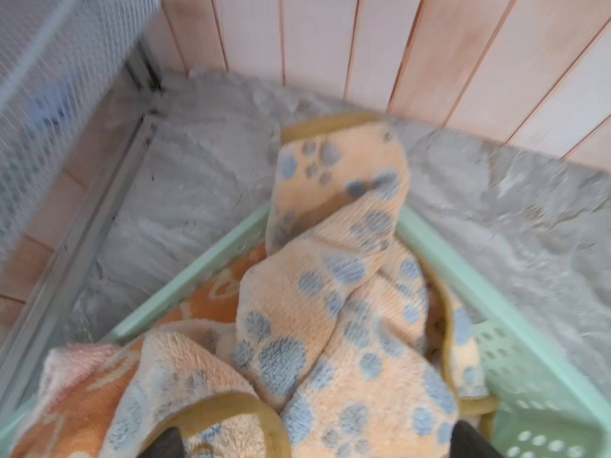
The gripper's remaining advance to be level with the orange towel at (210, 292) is 0.12 meters.
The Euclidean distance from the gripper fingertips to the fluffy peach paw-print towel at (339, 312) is 0.09 meters.
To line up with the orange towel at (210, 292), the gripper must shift left.
